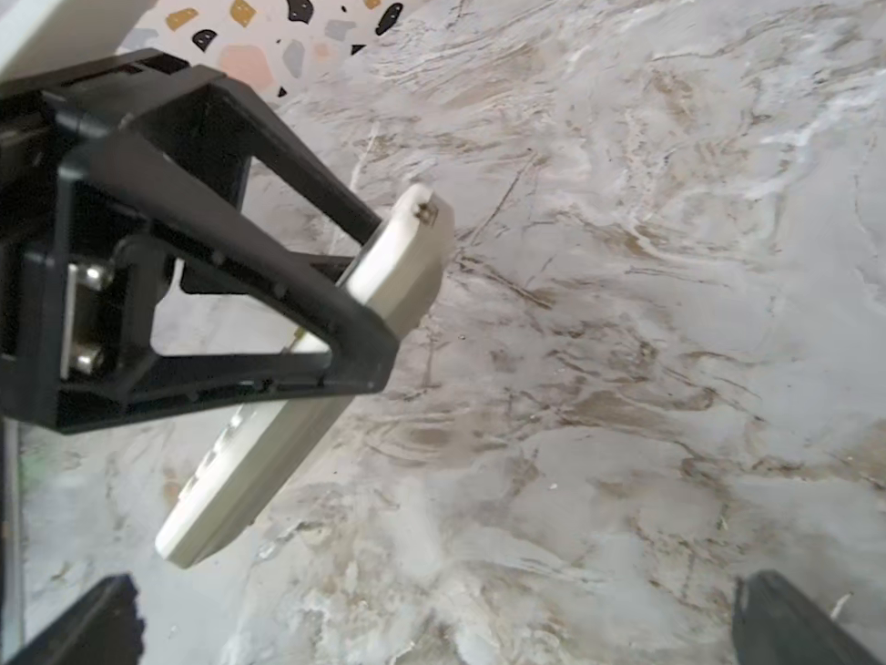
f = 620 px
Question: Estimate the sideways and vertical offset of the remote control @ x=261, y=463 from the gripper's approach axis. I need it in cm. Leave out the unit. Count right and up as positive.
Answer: -4.9, -4.0

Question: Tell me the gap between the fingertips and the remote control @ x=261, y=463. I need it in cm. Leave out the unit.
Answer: 9.3

